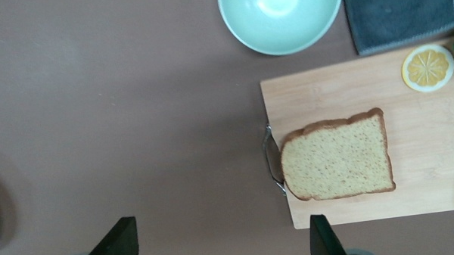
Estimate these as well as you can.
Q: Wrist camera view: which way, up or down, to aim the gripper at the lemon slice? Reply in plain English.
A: Going by the hand-eye camera, the hand must shift toward the lemon slice up.
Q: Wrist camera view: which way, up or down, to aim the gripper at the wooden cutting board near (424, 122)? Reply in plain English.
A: Going by the hand-eye camera, the hand must shift toward the wooden cutting board up.
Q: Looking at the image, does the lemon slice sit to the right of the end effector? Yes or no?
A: yes
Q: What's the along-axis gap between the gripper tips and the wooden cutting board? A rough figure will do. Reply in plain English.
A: Projected onto the approach axis, the distance from the fingertips to the wooden cutting board comes to 8 inches.
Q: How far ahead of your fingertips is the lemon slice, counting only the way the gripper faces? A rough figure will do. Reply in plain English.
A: Moving straight along its axis, the tool tip reaches the level of the lemon slice after 8 inches.
